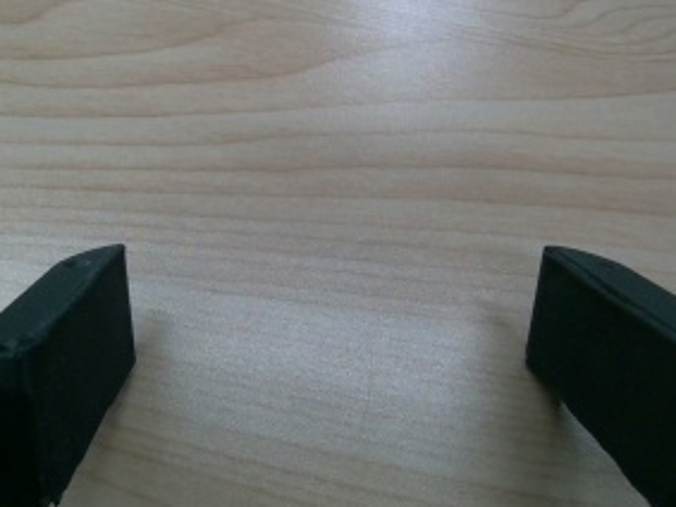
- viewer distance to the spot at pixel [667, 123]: 14 centimetres.
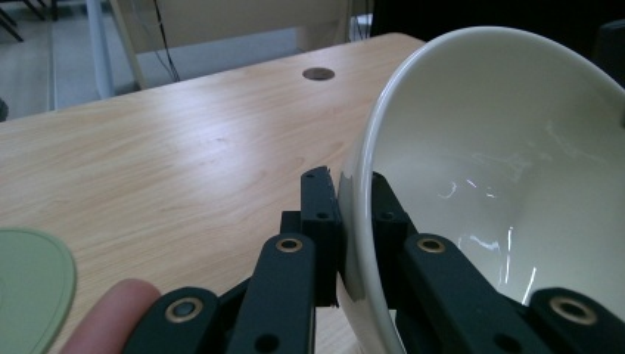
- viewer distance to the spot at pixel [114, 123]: 37 centimetres.
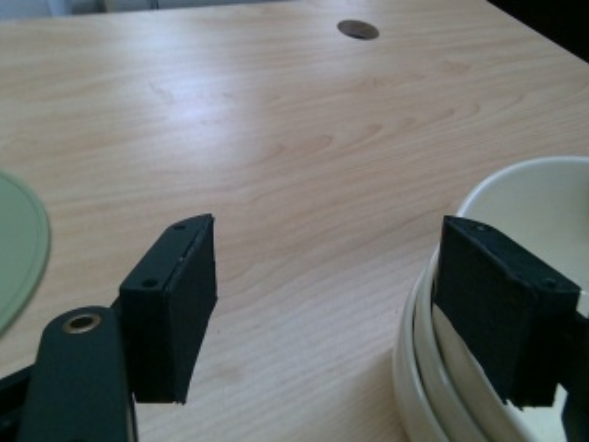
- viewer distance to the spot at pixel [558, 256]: 16 centimetres.
